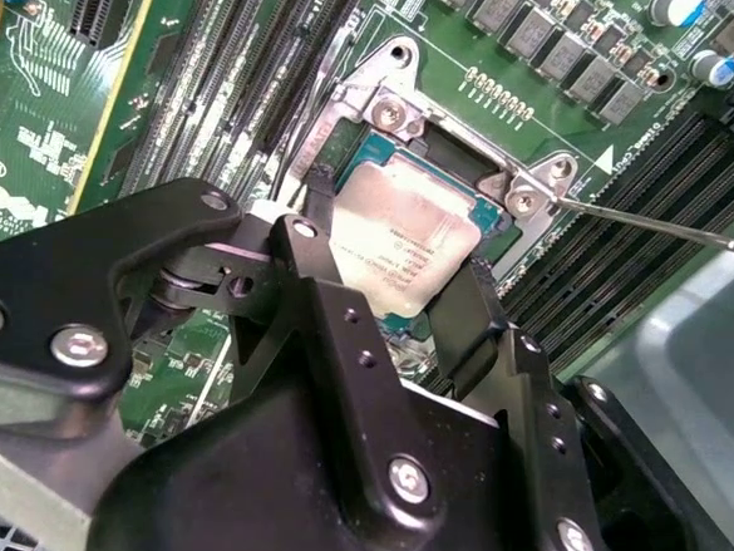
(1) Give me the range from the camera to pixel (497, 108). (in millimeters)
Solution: 134
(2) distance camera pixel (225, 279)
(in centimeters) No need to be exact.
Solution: 10
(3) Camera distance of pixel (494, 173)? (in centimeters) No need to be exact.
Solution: 14
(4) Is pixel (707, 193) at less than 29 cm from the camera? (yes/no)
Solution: yes
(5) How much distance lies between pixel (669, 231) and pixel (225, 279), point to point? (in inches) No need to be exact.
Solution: 5
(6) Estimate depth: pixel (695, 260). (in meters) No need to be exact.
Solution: 0.16
